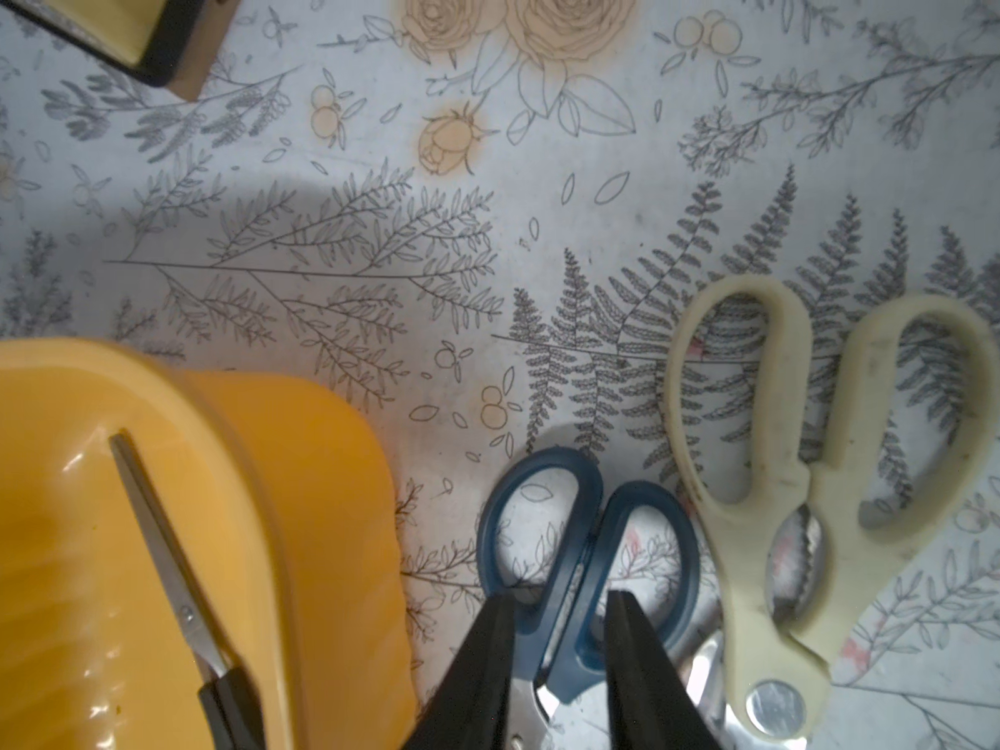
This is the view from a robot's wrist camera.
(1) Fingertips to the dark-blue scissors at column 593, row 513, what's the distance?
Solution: about 0.035 m
